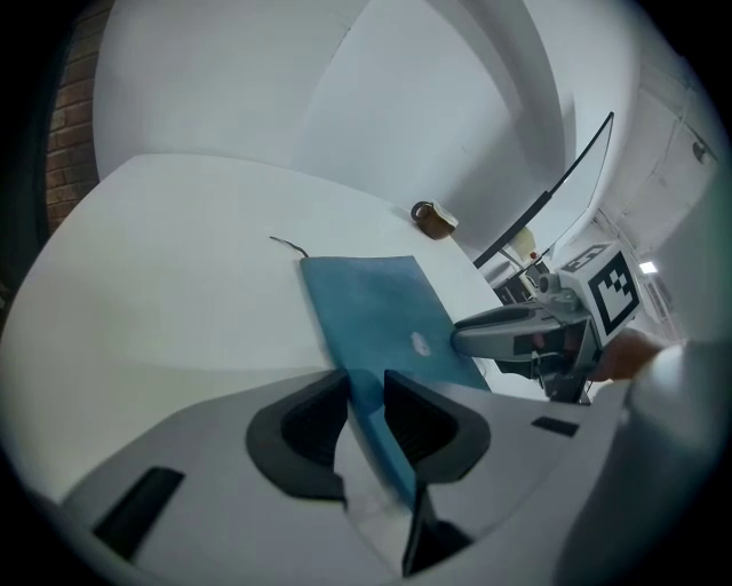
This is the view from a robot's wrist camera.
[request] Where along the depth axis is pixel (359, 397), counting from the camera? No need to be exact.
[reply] 0.11 meters
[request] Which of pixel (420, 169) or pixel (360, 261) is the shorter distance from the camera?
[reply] pixel (360, 261)
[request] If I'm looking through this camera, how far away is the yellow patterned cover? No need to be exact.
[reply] The camera can't see the yellow patterned cover from here.
